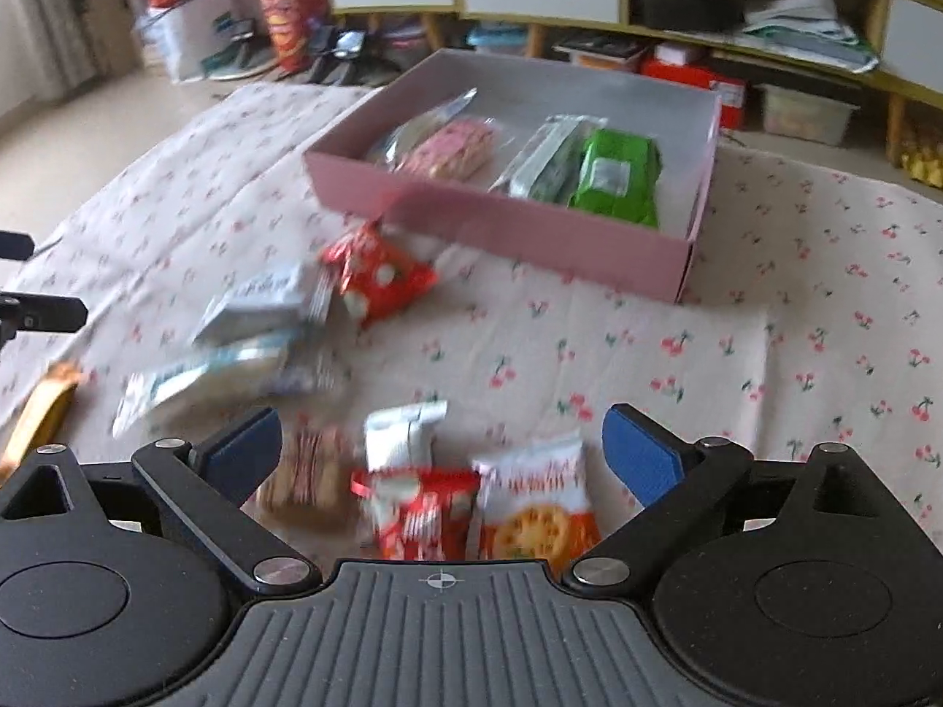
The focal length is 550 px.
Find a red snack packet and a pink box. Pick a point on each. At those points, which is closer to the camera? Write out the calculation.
Red snack packet: at (382, 276), depth ~ 29.9 cm
Pink box: at (520, 92), depth ~ 45.4 cm
Compare the depths: 29.9 < 45.4
Answer: red snack packet
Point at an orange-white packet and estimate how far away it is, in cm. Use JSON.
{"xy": [533, 497], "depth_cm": 20.3}
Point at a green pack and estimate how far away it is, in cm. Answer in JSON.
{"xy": [622, 164], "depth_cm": 30.1}
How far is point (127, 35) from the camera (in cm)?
200.3
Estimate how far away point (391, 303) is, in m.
0.294
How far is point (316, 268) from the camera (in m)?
0.314
